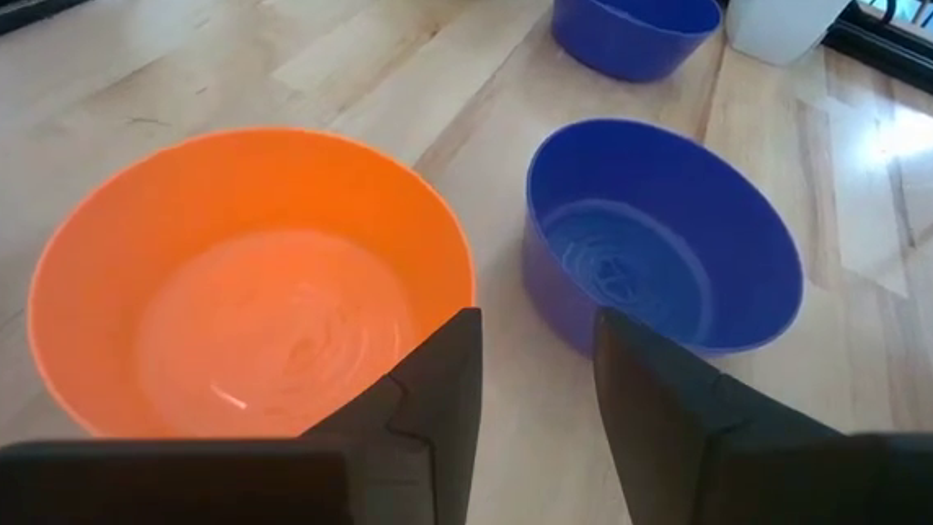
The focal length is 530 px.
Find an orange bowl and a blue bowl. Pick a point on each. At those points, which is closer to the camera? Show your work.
Orange bowl: at (253, 273), depth ≈ 19.6 cm
Blue bowl: at (658, 242), depth ≈ 26.4 cm
Depths: 19.6 < 26.4
Closer to the camera: orange bowl
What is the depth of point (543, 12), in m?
0.39
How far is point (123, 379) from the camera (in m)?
0.15
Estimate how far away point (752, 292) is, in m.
0.23
